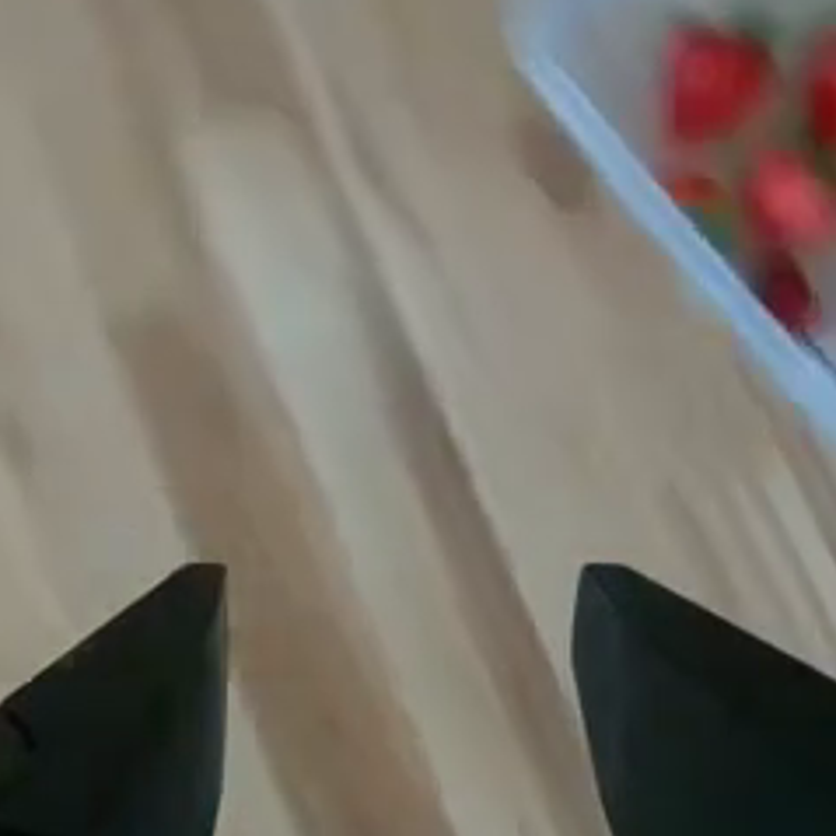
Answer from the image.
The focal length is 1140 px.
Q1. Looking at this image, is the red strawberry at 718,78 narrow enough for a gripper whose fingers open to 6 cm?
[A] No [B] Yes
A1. B

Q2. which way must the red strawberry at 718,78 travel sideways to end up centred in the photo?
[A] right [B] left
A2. B

